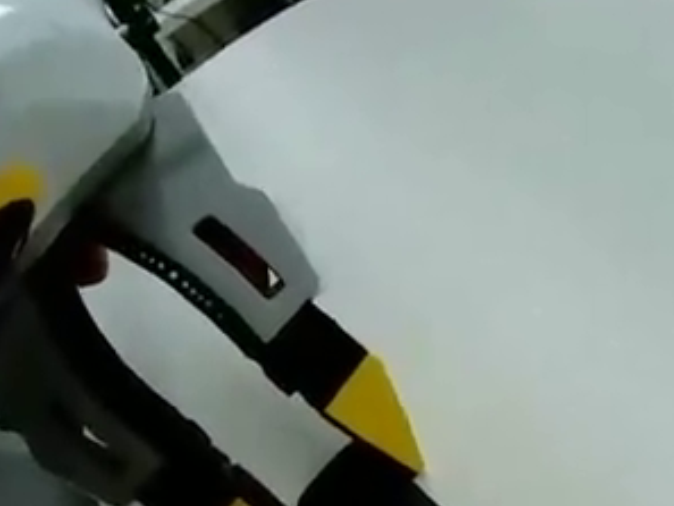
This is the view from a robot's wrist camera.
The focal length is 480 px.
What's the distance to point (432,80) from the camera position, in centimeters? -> 32.7 centimeters.
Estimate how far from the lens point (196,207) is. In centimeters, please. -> 11.9 centimeters.
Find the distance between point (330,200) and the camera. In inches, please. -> 10.8 inches.
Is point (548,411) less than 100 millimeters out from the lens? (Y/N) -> N.
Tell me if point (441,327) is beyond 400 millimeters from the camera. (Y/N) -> N.
